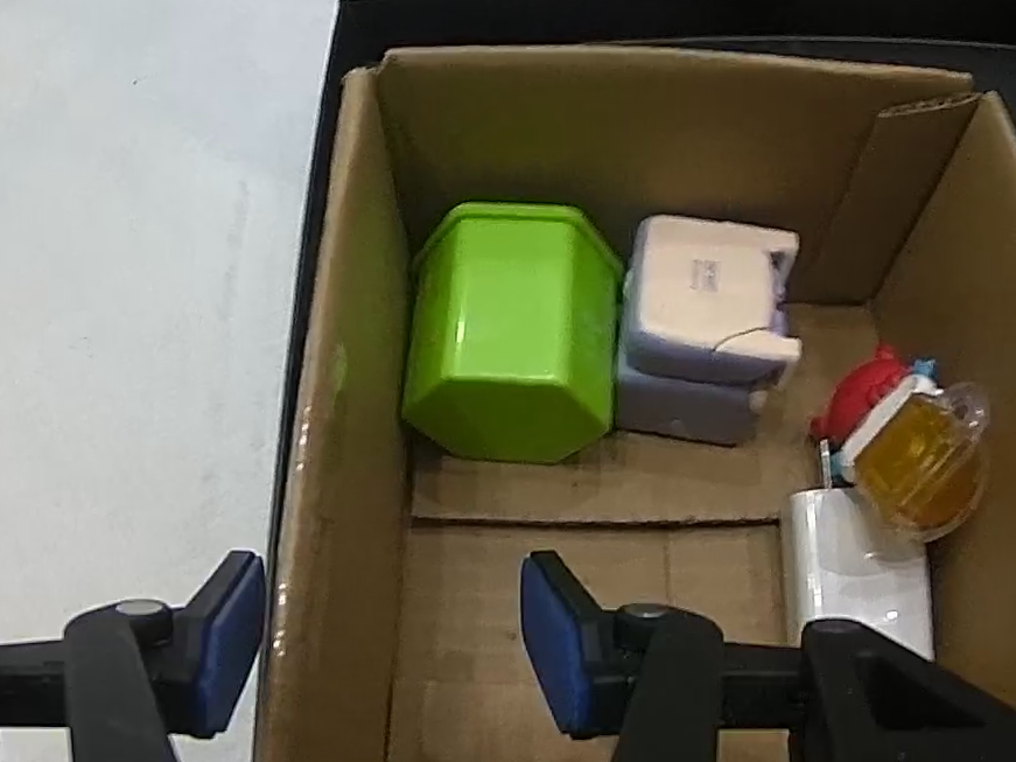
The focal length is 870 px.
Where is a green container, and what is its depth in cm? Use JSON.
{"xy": [518, 284], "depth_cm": 20.2}
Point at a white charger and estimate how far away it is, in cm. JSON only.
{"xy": [848, 563], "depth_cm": 18.2}
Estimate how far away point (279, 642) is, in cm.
13.2
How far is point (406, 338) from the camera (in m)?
0.219
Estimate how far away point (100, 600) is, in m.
0.238
